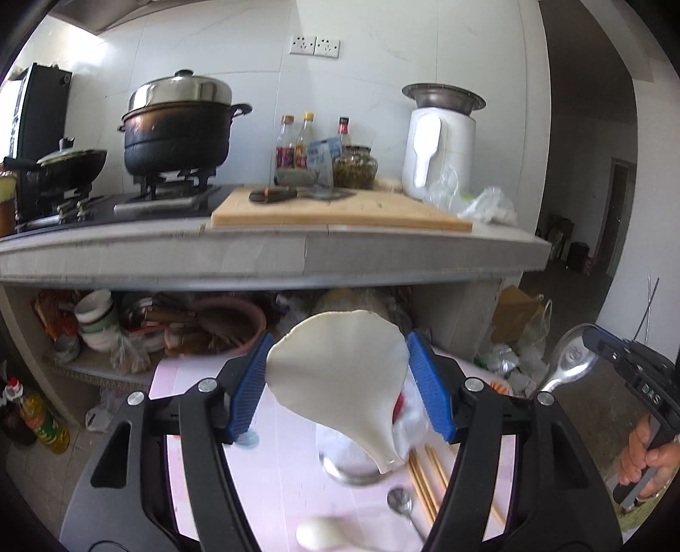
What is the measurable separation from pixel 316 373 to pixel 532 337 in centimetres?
153.3

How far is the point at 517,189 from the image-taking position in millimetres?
1090

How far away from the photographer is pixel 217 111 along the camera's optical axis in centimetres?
42.6

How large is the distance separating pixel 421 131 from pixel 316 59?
458 millimetres

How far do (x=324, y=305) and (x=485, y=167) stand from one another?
37.78 inches

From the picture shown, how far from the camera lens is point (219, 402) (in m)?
0.07

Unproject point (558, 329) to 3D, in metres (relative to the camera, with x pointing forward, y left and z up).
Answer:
(1.583, -1.822, -0.502)

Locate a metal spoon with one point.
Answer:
[568, 361]

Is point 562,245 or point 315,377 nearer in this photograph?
point 315,377

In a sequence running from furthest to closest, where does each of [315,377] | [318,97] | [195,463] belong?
[318,97]
[315,377]
[195,463]

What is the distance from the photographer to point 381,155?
0.88 metres

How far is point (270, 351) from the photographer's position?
0.396 feet

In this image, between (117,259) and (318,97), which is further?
(318,97)

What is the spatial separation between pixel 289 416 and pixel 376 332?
36.3 centimetres

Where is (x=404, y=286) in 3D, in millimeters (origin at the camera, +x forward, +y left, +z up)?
(844, -209, -55)

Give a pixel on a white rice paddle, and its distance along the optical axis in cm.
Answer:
(340, 374), 11.7 cm

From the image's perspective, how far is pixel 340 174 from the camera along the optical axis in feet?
2.23

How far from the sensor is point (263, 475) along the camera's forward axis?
280 millimetres

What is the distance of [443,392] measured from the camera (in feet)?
0.24
